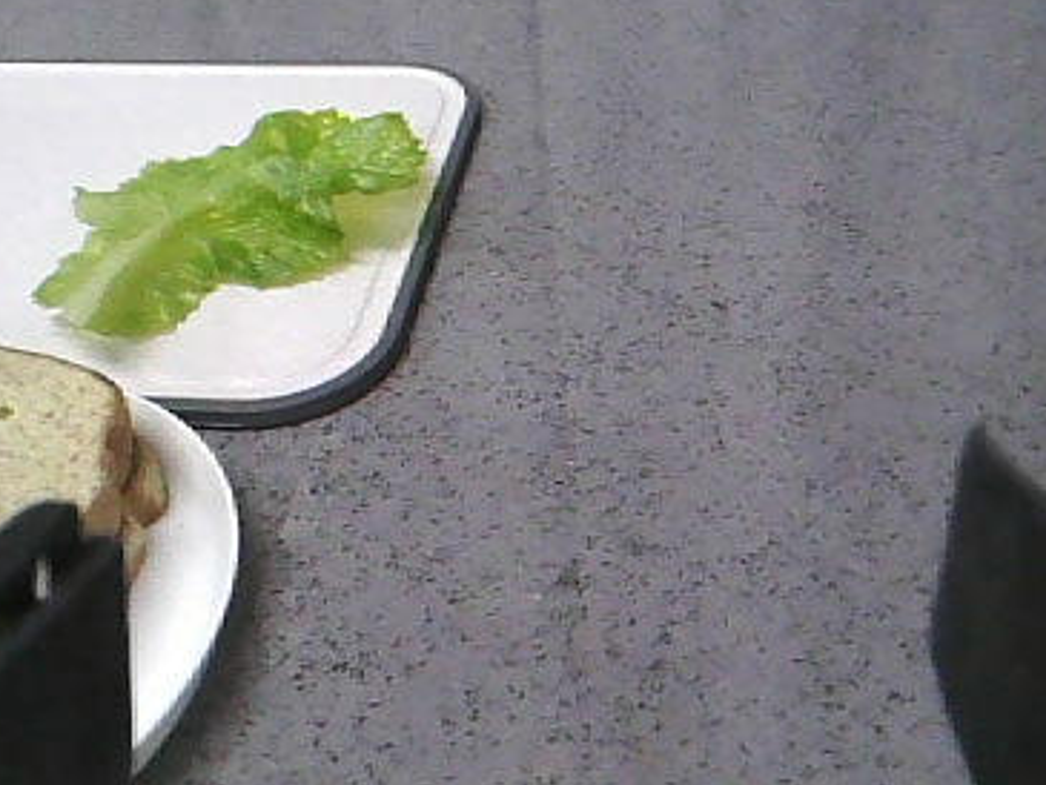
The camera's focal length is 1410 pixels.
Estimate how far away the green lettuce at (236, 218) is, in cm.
51.0
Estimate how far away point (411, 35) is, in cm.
68.7
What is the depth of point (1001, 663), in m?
0.10
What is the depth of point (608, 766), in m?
0.33
